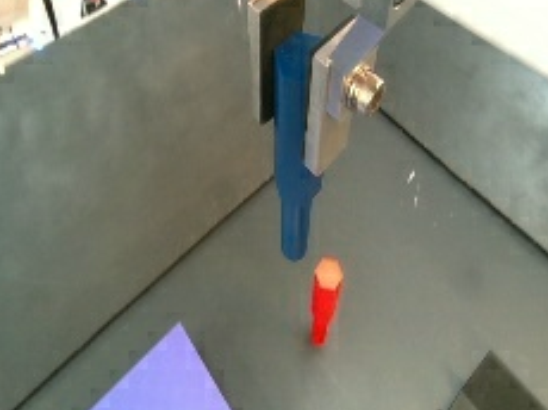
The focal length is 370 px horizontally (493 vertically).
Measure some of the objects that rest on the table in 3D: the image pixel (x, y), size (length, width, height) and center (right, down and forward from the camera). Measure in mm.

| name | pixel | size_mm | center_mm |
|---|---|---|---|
| red plastic peg | [327, 287] | [23, 21, 101] | [45, 72, 346] |

